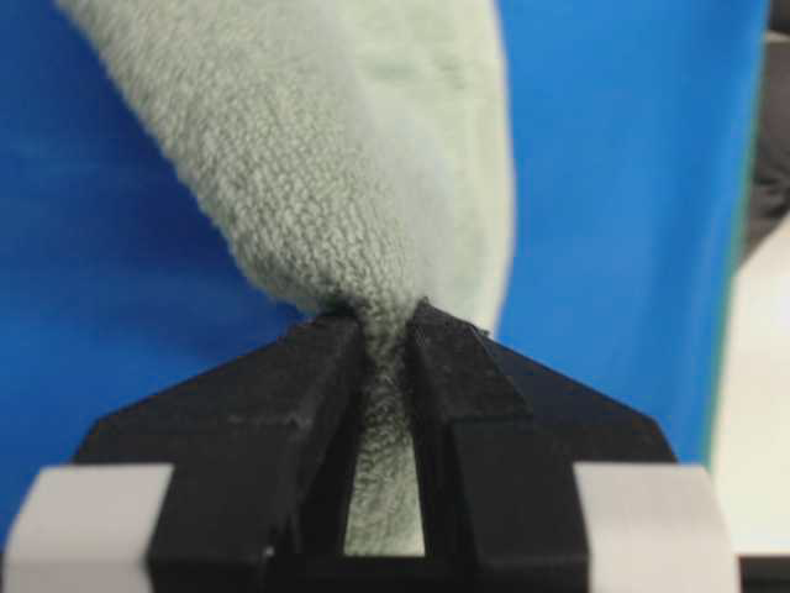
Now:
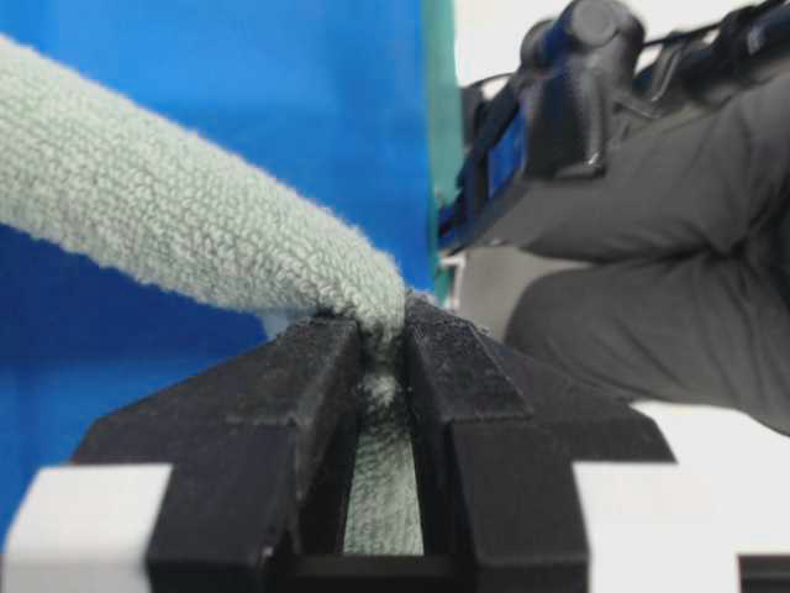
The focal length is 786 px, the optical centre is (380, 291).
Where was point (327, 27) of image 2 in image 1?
out of view
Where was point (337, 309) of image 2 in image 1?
moved
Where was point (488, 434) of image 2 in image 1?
on the gripper
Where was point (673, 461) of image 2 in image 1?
on the gripper
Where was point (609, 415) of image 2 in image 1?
on the gripper
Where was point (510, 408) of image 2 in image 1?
on the gripper
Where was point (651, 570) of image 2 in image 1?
on the gripper
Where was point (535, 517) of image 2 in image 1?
on the gripper
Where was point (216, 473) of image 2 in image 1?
on the gripper
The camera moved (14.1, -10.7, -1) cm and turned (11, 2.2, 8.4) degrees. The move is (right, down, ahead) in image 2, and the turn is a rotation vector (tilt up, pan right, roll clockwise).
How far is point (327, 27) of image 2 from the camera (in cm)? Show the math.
In image 1: out of view, so can't triangulate
Estimated depth ≈ 47.0 cm
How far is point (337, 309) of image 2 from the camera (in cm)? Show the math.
In image 1: it moved, so can't triangulate
Estimated depth ≈ 14.4 cm
